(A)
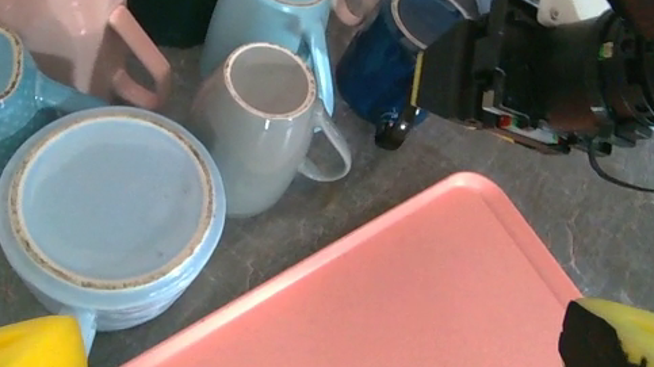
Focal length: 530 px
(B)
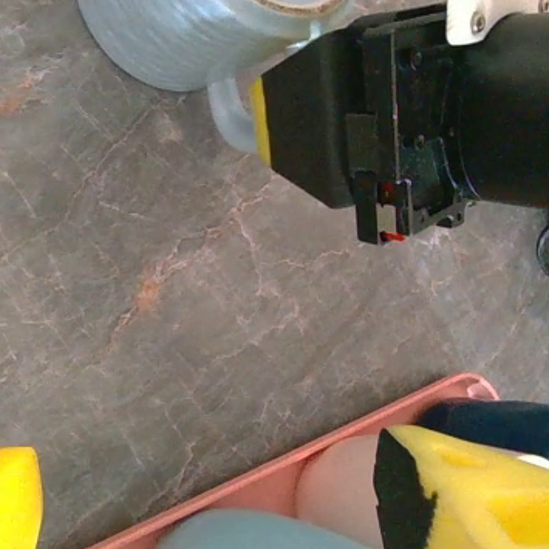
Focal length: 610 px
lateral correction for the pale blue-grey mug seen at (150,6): left
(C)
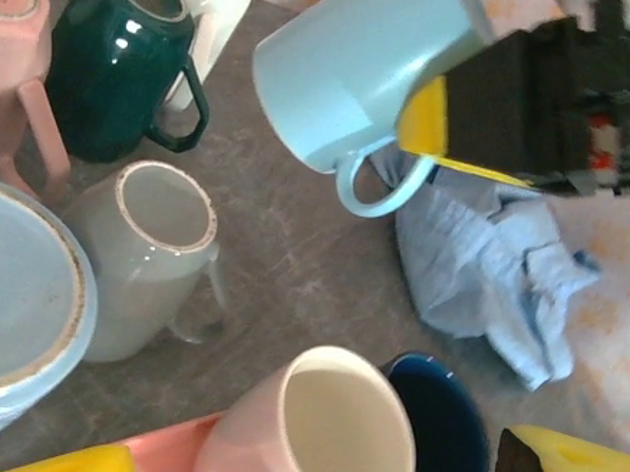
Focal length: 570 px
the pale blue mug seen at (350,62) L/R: right
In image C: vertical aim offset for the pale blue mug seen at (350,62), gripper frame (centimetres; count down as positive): -3.6
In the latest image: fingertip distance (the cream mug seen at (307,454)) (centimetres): 21.2
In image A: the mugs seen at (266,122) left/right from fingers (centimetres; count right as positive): -2.8
